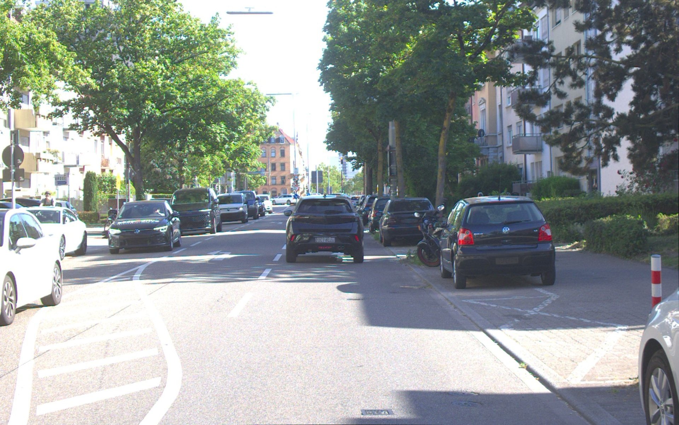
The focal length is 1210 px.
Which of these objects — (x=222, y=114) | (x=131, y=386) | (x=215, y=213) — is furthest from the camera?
(x=222, y=114)

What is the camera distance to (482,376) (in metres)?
10.4

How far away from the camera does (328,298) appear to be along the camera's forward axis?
18001 mm

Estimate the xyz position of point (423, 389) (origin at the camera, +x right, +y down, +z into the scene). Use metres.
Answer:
(0.69, 1.44, 9.69)

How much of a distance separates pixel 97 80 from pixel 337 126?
73.5 ft

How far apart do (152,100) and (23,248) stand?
129ft

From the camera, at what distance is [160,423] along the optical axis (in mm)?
8270

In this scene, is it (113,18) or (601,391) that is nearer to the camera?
(601,391)

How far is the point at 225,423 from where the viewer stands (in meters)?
8.18

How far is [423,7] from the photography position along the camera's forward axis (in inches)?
1028

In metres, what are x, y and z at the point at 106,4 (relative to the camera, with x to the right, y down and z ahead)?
(-10.51, -9.25, 55.37)

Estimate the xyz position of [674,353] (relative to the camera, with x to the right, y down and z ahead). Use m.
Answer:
(1.80, 0.77, 6.46)

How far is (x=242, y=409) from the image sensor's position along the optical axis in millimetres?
8716

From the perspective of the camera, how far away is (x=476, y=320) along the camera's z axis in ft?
48.6

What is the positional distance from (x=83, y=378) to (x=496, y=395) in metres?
3.45

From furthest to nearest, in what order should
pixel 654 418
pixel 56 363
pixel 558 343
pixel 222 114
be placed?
pixel 222 114, pixel 558 343, pixel 56 363, pixel 654 418

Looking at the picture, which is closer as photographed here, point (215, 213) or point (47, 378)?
point (47, 378)

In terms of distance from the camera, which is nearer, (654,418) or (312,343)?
(654,418)

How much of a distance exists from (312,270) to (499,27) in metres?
8.30

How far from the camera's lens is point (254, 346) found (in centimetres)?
1231

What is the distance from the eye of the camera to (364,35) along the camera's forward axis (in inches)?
1500

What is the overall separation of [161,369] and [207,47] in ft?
152

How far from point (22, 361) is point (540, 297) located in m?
8.49
